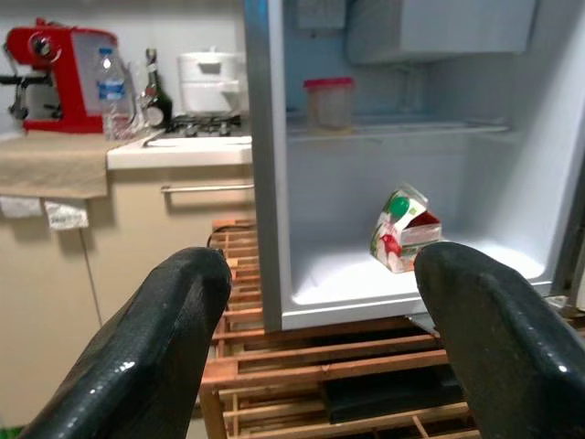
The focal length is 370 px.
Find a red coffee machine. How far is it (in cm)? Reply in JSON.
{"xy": [46, 69], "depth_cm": 93.8}
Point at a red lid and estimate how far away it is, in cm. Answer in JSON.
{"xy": [329, 82], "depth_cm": 47.3}
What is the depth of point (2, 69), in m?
1.00
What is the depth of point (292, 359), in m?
0.44
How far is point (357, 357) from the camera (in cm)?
45.8
